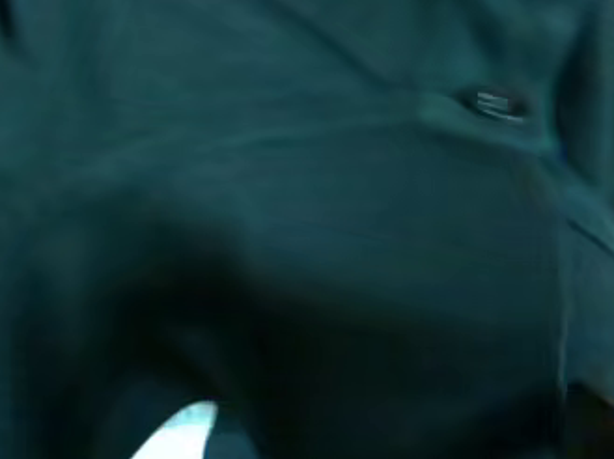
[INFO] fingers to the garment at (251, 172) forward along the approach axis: 0.027 metres
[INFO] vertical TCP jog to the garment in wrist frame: up 0.029 metres
